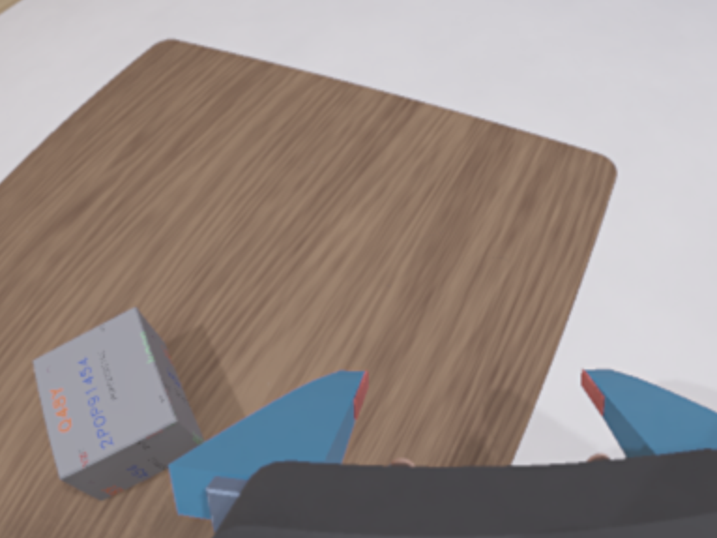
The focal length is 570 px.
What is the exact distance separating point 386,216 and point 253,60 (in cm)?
19.4

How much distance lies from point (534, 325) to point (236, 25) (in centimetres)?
35.9

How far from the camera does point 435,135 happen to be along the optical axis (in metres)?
0.344

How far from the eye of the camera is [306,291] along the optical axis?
0.950 ft

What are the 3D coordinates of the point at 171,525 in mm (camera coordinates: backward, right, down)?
(-228, -85, 113)

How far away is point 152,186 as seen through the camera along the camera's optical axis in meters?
0.349

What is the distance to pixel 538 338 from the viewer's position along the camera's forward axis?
0.257m

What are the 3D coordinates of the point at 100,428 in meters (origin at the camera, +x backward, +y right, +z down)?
(-0.219, -0.109, 0.068)

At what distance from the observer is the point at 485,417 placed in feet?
0.785

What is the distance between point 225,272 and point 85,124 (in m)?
0.203

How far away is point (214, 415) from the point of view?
256 mm

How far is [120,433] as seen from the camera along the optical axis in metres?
0.217

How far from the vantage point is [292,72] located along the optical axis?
0.402 m
